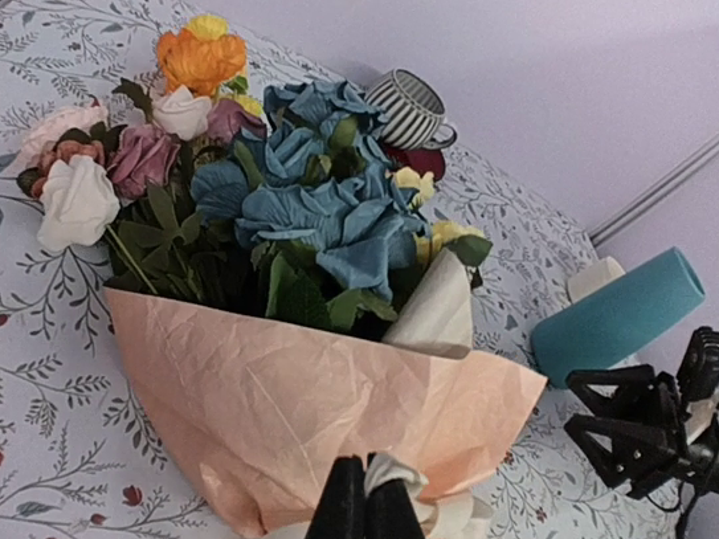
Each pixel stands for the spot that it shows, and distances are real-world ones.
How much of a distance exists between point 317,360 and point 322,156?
11.9 cm

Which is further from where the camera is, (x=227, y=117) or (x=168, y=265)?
(x=227, y=117)

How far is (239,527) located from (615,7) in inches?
30.02

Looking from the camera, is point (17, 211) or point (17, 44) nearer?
point (17, 211)

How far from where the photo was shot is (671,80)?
62.6cm

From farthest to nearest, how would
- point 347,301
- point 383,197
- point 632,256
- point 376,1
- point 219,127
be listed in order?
point 632,256 → point 376,1 → point 219,127 → point 383,197 → point 347,301

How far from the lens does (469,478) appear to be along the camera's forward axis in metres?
0.233

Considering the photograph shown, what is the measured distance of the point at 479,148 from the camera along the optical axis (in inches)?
29.65

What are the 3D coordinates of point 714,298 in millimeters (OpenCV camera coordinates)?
(706, 68, 707)

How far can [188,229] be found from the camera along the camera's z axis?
0.794 feet

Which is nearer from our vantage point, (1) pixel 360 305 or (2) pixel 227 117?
(1) pixel 360 305

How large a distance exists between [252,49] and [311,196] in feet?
1.267

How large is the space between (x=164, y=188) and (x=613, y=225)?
0.992 m

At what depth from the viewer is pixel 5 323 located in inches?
8.26

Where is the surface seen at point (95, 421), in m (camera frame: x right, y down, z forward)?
(-0.151, 0.089, 0.219)

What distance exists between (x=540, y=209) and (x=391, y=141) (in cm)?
42.1

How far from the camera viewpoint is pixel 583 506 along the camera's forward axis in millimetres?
433

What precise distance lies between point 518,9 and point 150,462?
66.6 centimetres

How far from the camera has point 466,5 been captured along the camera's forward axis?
1.749 feet

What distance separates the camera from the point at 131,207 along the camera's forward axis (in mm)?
243

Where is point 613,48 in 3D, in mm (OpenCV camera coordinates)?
(409, -349, 583)

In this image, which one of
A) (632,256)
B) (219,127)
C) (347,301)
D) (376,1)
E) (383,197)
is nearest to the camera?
(347,301)

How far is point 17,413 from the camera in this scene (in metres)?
0.192
